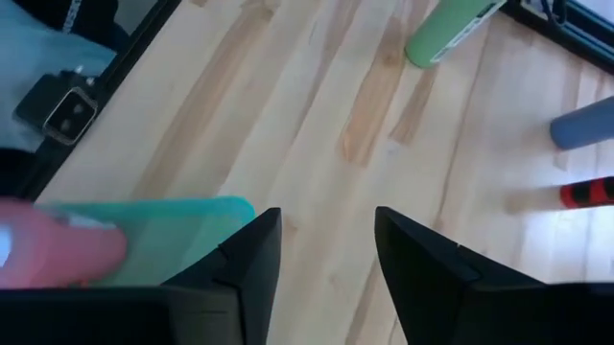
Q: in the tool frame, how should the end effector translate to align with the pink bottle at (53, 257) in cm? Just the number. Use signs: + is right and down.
-14.1, +4.3
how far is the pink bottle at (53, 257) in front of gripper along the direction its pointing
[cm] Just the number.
3.7
